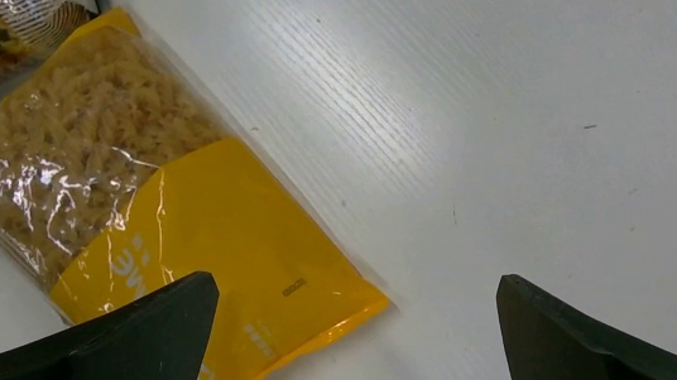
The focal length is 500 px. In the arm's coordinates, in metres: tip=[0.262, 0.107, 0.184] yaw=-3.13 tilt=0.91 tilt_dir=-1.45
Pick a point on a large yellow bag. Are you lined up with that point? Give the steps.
Large yellow bag: pixel (107, 179)
Going straight down, the gripper lands at: (403, 260)
Offset right in the picture ≈ -0.173 m
Offset up in the picture ≈ 0.048 m
Picture right, in the arm's axes = (cos(yaw), sin(yaw)) = (cos(-3.13), sin(-3.13)) = (-1.000, -0.012)
Picture up, in the arm's axes = (-sin(yaw), cos(yaw)) = (0.012, -1.000)
Move = offset right · picture right + offset up · picture up = -0.173 · (-1.000, -0.012) + 0.048 · (0.012, -1.000) = (0.174, -0.046) m
Goal = tip + move = (0.262, 0.107) + (0.174, -0.046) = (0.436, 0.061) m
Distance to move = √(0.174² + (-0.046)²) = 0.180 m
Lined up (within 0.02 m)? 0.180 ≥ 0.02, so no
